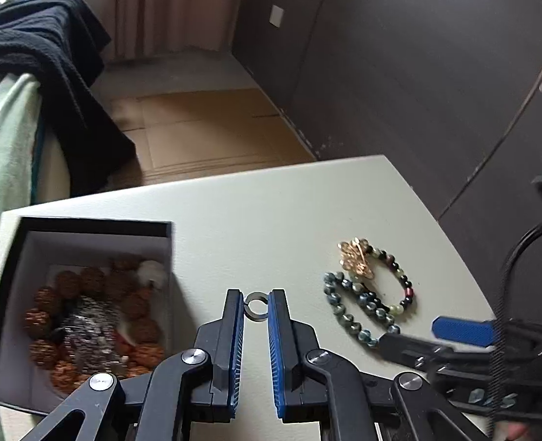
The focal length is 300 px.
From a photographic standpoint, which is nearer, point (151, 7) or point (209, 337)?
point (209, 337)

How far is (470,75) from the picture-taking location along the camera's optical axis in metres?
0.49

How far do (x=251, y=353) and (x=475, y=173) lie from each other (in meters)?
0.62

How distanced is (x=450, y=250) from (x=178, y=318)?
28.6cm

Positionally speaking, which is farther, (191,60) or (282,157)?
(191,60)

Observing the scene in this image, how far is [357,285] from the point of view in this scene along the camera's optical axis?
235 millimetres

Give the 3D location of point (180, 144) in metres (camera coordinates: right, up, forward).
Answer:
(-0.304, 0.256, 0.958)

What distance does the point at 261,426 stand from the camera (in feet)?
0.52

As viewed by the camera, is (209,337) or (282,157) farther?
(282,157)

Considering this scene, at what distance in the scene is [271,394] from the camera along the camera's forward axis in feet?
0.57

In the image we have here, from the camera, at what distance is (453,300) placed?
254mm

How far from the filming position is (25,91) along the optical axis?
0.33 m

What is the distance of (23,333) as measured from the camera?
0.12 m

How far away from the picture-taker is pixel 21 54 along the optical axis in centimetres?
33.4

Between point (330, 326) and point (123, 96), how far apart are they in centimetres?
123.2

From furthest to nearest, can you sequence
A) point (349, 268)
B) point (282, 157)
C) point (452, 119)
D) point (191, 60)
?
point (191, 60) > point (282, 157) > point (452, 119) > point (349, 268)

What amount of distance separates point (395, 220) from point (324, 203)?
82 millimetres

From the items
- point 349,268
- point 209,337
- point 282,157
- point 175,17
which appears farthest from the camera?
point 175,17

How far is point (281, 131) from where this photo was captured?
3.720 feet

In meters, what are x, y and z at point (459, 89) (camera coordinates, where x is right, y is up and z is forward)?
(0.425, 0.290, 0.528)

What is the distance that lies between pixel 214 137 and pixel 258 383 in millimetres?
950

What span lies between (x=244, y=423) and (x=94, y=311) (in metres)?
0.12

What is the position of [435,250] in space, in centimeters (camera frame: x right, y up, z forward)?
(17.7, -3.1, 28.8)
